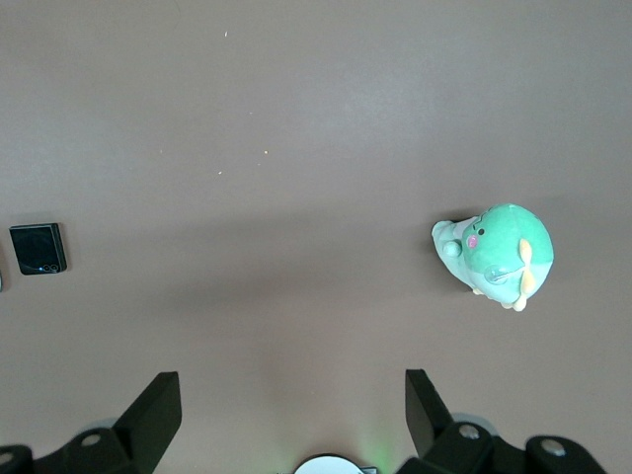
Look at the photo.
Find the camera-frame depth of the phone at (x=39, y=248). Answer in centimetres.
62.4 cm

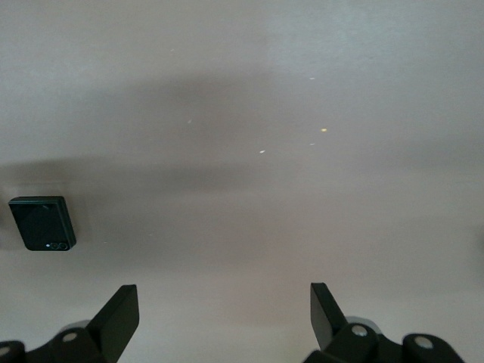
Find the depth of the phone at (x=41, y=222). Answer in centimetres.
41.2 cm

